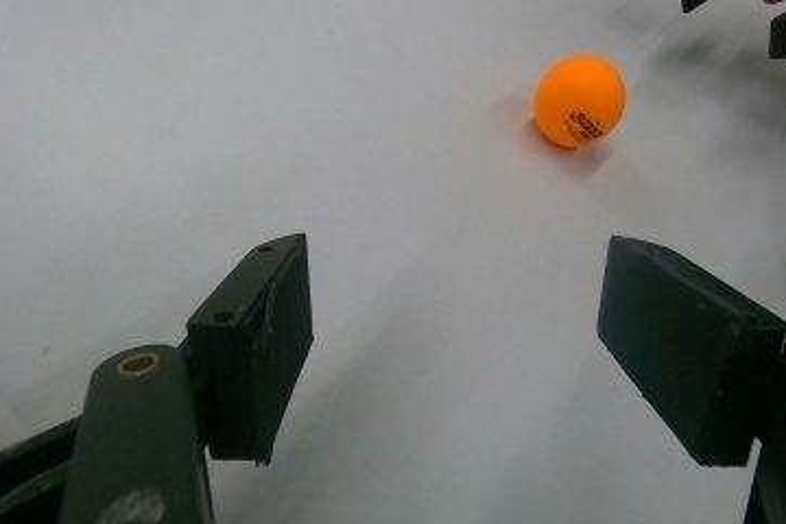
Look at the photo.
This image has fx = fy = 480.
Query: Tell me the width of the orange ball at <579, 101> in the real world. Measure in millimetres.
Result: I'd estimate 39 millimetres.
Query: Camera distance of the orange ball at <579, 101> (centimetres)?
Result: It's 20.3 centimetres away.
